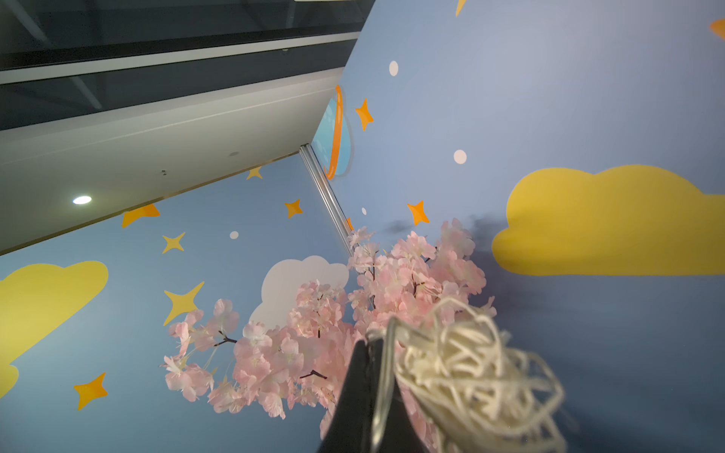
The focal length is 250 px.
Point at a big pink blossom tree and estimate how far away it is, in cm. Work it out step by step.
Pixel: (293, 361)
Opposite edges: (208, 398), (477, 266)
Span in pixels = √((477 − 208)² + (398 − 266)²) = 300 px
Physical span ≈ 34.3 cm
Distance from the camera = focal length × physical span ÷ span in pixels = 250 × 34.3 ÷ 300 = 28.6 cm
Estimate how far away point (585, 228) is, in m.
0.282
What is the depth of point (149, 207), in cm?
68.4
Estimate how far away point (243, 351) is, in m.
0.296
